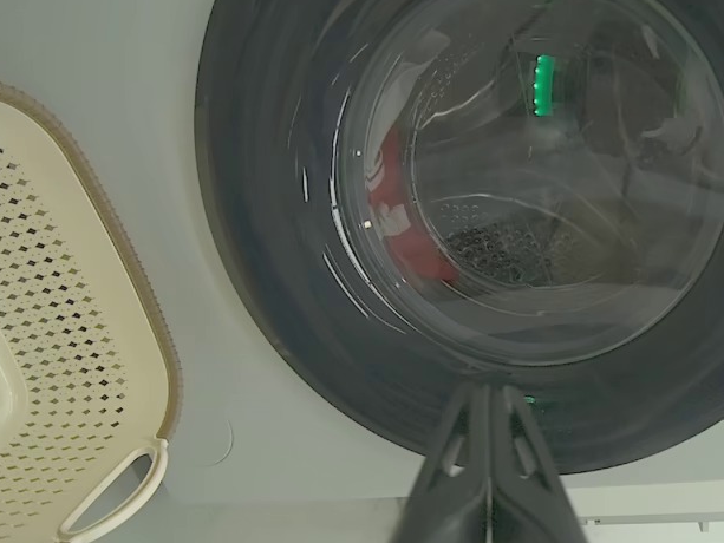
Query: Tell me the distance from the viewpoint to the surface at x=447, y=224.
Options: 0.513 metres | 0.264 metres
Result: 0.513 metres
Query: For this image, determine the depth of the surface at x=494, y=48.
Options: 0.452 metres | 0.296 metres | 0.193 metres | 0.126 metres
Result: 0.452 metres
Query: What is the depth value of the surface at x=438, y=306?
Options: 0.297 metres | 0.525 metres
Result: 0.525 metres
